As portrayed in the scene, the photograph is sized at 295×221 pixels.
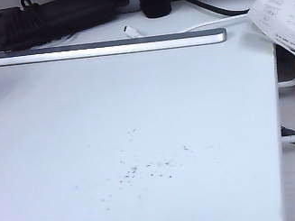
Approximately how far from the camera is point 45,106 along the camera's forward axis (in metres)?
0.387

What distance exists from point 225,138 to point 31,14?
34.6cm

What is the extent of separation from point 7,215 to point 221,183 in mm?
136

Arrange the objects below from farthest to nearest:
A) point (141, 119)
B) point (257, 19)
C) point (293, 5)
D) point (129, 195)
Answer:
point (293, 5)
point (257, 19)
point (141, 119)
point (129, 195)

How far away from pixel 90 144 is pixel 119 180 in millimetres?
54

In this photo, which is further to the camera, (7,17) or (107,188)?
(7,17)

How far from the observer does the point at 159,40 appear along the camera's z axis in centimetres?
43.5

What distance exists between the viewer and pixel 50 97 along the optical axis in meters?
0.399

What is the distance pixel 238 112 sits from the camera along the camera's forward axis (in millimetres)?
300

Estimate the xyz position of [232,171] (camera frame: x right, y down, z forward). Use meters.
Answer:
(0.052, 0.038, 0.247)

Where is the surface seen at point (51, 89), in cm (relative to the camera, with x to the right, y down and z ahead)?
(-9.1, -2.0, 41.4)

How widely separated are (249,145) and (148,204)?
0.250 feet

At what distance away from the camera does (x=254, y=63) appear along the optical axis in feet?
1.165

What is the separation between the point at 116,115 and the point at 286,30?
0.585 feet

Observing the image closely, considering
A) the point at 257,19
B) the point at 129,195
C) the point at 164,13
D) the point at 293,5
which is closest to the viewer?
the point at 129,195

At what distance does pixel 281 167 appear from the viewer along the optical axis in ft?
0.787

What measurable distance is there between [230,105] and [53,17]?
29.9 cm

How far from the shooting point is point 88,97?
14.97 inches

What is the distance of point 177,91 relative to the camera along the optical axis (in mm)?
349

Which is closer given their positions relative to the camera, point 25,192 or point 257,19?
point 25,192

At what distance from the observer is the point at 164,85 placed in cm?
36.6

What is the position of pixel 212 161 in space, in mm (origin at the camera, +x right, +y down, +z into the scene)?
(42, 33, 260)

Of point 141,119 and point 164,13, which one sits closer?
point 141,119
